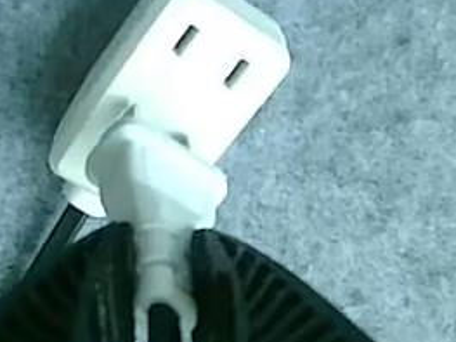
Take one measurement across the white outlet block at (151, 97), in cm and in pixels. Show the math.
Real size ~ 3.1 cm
Opposite edges: (97, 59), (226, 150)
Size in pixels = sqrt((226 - 97)**2 + (150 - 59)**2) = 158 px
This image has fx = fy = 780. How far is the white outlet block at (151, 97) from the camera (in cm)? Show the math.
Depth = focal length * real size / size in pixels = 780 * 3.1 / 158 = 15.3 cm
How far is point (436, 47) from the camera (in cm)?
16.4
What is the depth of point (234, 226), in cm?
18.0
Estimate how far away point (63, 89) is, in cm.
16.5
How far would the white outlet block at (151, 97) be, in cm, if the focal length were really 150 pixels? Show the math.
Depth = focal length * real size / size in pixels = 150 * 3.1 / 158 = 2.9 cm
